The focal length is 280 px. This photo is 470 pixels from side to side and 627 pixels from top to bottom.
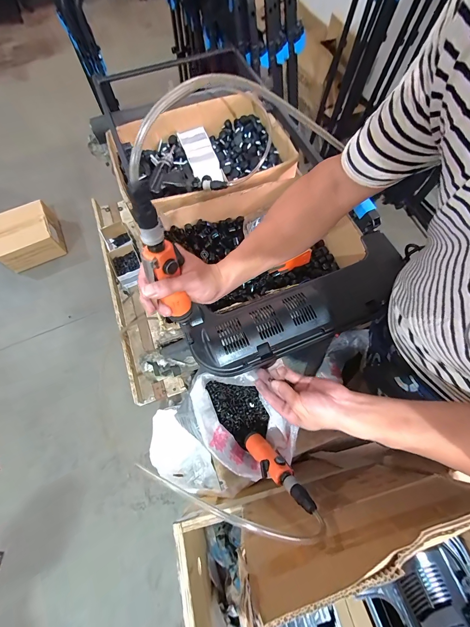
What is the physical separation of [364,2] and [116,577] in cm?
296.3

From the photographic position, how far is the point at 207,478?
34.62 inches

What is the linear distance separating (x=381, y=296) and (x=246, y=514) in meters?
0.539

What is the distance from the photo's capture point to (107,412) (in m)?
1.317

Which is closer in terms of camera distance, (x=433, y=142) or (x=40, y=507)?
(x=433, y=142)

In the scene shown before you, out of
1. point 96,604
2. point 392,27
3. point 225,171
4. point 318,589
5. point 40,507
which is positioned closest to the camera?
point 318,589

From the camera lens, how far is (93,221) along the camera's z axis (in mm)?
1920

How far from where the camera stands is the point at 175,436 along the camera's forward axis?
97.0 cm

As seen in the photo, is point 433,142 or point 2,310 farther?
point 2,310

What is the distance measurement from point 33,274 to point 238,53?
64.77 inches

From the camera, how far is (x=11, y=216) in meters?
1.696

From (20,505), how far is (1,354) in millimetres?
757

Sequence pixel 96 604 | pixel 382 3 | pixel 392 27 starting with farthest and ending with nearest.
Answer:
pixel 392 27 > pixel 382 3 > pixel 96 604

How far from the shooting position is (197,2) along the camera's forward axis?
3.796 feet

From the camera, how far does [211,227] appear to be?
772 mm

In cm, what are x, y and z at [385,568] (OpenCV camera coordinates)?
(15.7, 26.5, 28.7)

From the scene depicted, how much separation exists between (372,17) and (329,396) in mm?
2065

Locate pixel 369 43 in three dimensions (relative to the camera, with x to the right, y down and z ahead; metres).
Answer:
(0.763, -1.537, 1.569)

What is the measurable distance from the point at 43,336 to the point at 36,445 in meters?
0.550

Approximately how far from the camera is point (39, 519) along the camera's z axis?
1.269 metres

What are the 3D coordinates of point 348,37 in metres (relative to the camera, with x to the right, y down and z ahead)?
(0.638, -1.547, 1.548)

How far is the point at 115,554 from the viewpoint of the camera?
119.7cm
